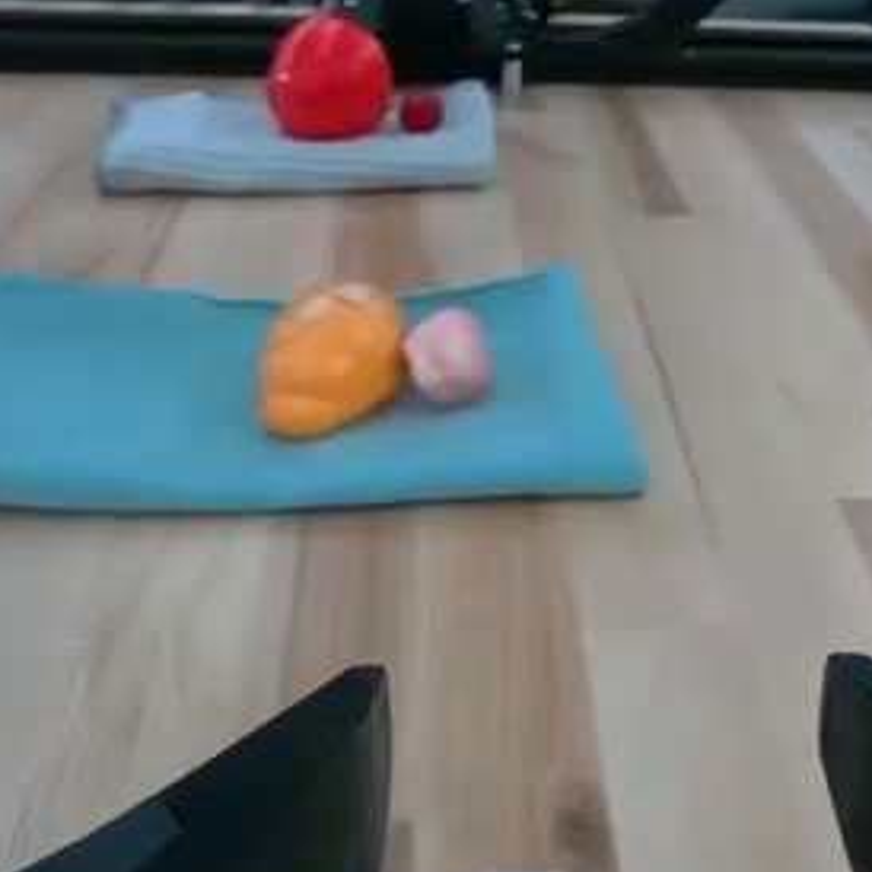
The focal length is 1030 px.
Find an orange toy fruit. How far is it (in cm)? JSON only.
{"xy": [338, 335], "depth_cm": 32.4}
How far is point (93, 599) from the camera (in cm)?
27.8
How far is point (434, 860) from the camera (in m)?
0.224
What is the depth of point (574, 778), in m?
0.242
